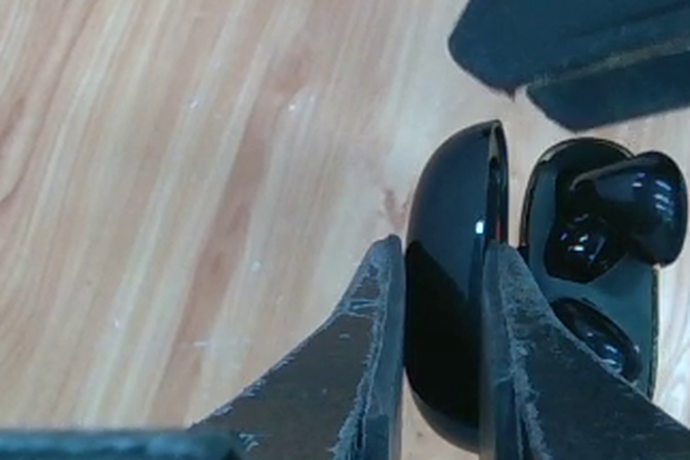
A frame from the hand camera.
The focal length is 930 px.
Query: Depth reading at the black earbud located at <624, 197>, in centimetres?
Result: The black earbud located at <624, 197> is at a depth of 14 cm.
Query: In the real world, how long is the black earbud located at <624, 197>, in centimetres?
Result: The estimated length of the black earbud located at <624, 197> is 2 cm.
